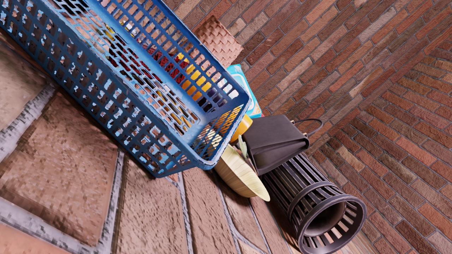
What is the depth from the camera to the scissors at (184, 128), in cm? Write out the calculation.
Edges: (170, 90), (170, 174)
Real size across the line of sight ≈ 16.6 cm
Size in pixels = 174 − 90 = 84 px
Focal length ≈ 320 px
Depth = focal length × real size ÷ size in pixels = 320 × 16.6 ÷ 84 = 63.2 cm
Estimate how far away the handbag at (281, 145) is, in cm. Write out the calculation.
Edges: (248, 155), (321, 120)
Real size across the line of sight ≈ 19.9 cm
Size in pixels = √((321 − 248)² + (155 − 120)²) = 81 px
Depth = focal length × real size ÷ size in pixels = 320 × 19.9 ÷ 81 = 78.6 cm
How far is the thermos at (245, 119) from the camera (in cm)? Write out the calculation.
Edges: (176, 55), (248, 127)
Real size across the line of sight ≈ 23.9 cm
Size in pixels = √((248 − 176)² + (127 − 55)²) = 102 px
Depth = focal length × real size ÷ size in pixels = 320 × 23.9 ÷ 102 = 75.0 cm
